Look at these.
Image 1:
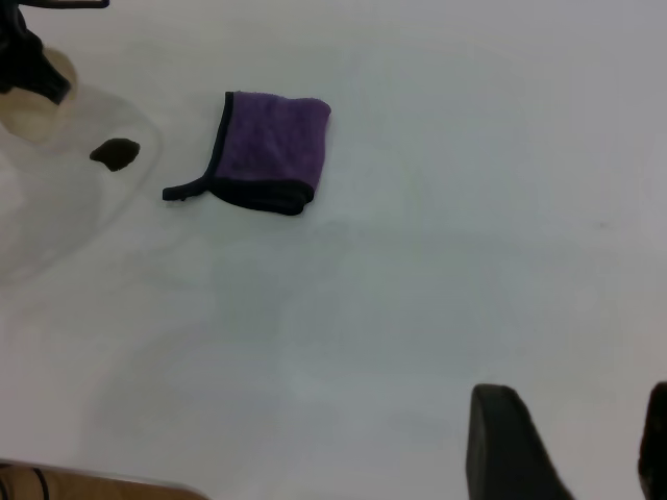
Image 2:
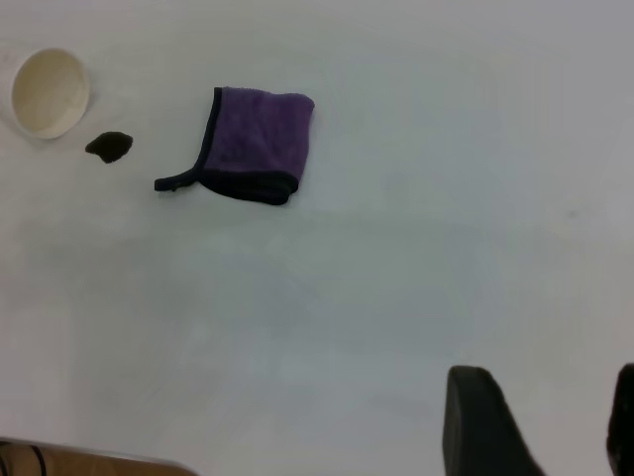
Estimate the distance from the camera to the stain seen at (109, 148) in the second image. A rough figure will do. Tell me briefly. It's roughly 60 cm from the lens.
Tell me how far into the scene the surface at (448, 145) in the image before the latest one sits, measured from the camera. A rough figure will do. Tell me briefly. Somewhere near 60 cm.
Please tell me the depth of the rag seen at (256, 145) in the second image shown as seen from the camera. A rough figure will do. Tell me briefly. 58 cm.
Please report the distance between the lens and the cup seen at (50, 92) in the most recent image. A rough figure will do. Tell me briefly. Roughly 62 cm.
